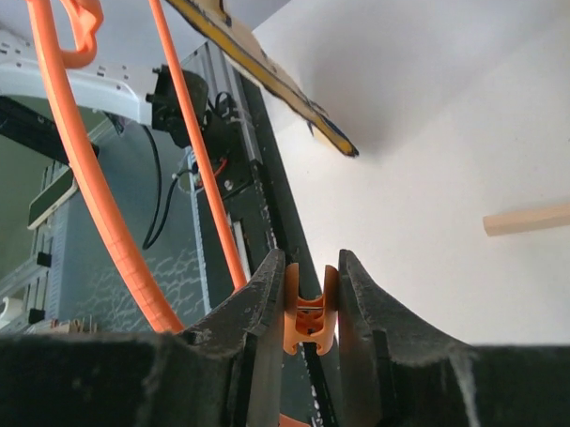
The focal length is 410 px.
Between point (60, 208) and point (532, 33), the more distant from the lens is point (60, 208).
Judging by eye, point (420, 80) is 495mm from the camera.
The front-to-back separation from point (535, 206) back to point (4, 34) is 151mm.
From the viewpoint of this photo, point (362, 238) is 455mm away.
Measured from the camera, point (59, 144) is 864mm away.
The actual distance between point (535, 206) and point (420, 80) is close to 221mm.
The 3D distance between point (4, 34) and point (59, 144) comes to 381mm.
